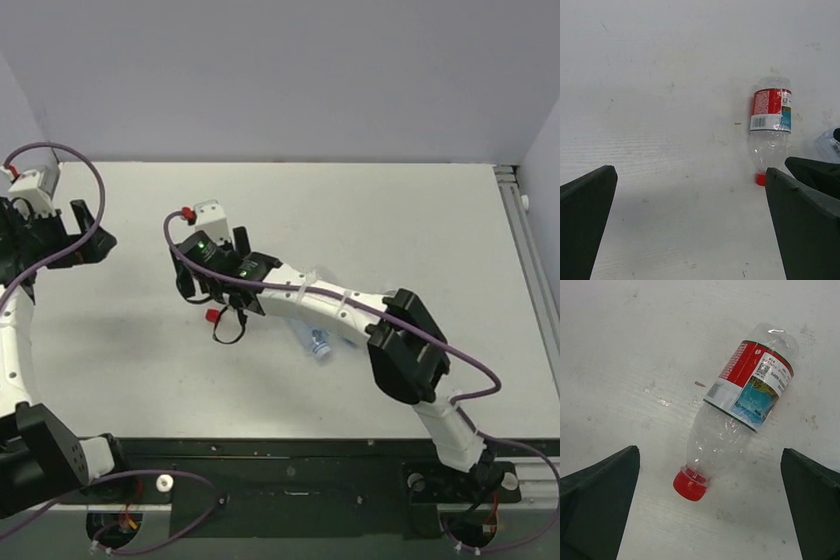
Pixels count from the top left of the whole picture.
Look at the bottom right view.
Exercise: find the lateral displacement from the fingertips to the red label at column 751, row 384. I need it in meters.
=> Right by 0.034 meters.
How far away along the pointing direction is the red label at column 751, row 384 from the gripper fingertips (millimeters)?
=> About 75 millimeters.
